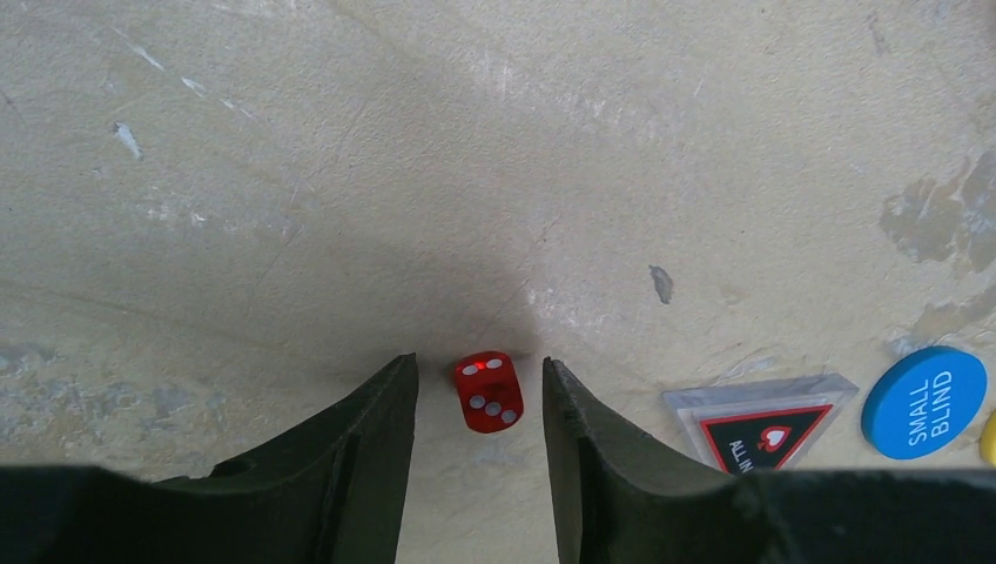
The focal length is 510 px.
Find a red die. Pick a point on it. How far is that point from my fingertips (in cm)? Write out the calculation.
Where the fingertips would meet: at (478, 369), depth ~ 14.8 cm
Red die: at (489, 390), depth ~ 14.4 cm
Forward = object depth - fingertip depth = 14.4 - 14.8 = -0.4 cm
Right of the fingertips ~ 0.3 cm
Down from the fingertips ~ 0.5 cm
Distance = sqrt(forward**2 + right**2 + down**2) = sqrt((-0.4)**2 + 0.3**2 + 0.5**2) = 0.7 cm
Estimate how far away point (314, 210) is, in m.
0.130
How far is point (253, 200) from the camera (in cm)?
12.7
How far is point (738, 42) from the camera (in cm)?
13.4
